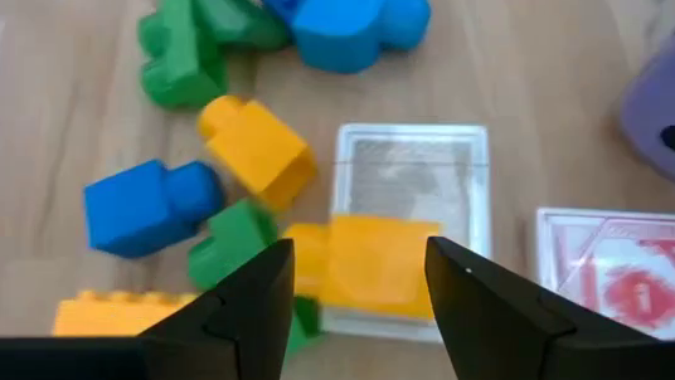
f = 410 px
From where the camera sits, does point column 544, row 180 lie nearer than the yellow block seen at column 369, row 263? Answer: Nope
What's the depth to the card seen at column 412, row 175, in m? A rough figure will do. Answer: Approx. 0.18m
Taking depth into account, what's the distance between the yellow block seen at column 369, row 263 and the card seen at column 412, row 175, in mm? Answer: Approx. 56mm
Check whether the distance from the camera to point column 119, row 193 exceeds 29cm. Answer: Nope
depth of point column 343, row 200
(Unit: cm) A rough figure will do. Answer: Approx. 18cm
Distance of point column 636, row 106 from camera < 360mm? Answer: Yep
